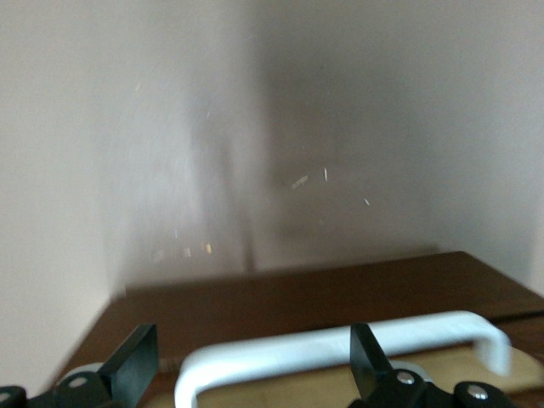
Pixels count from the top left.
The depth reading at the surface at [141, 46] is two hundred fifty-three millimetres.
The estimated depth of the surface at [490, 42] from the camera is two hundred eighty-four millimetres.
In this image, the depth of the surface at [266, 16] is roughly two hundred fifty-nine millimetres.
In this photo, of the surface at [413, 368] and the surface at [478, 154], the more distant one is the surface at [478, 154].
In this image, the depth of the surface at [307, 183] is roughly two hundred ninety-seven millimetres.
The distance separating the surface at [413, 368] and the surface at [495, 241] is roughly two hundred thirty-three millimetres.
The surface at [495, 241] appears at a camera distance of three hundred thirty-four millimetres.
